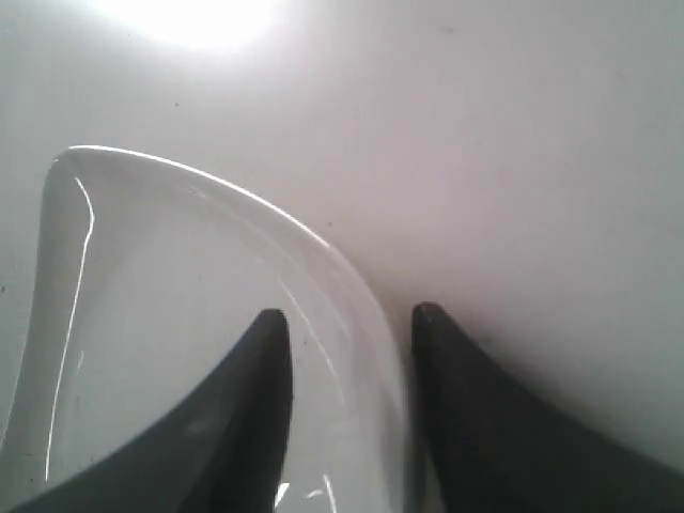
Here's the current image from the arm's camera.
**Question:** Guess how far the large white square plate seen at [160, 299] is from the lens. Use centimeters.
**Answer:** Roughly 17.4 centimeters

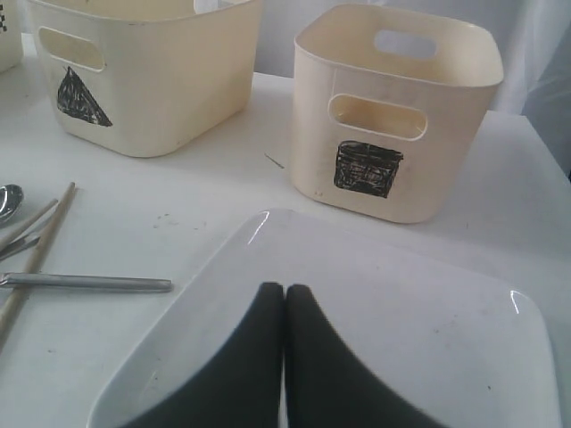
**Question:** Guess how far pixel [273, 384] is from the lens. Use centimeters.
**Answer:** Roughly 7.2 centimeters

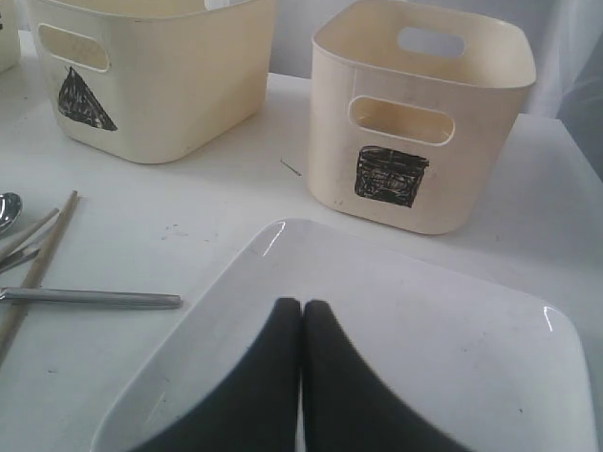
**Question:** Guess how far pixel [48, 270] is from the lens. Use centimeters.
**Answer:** Roughly 34.9 centimeters

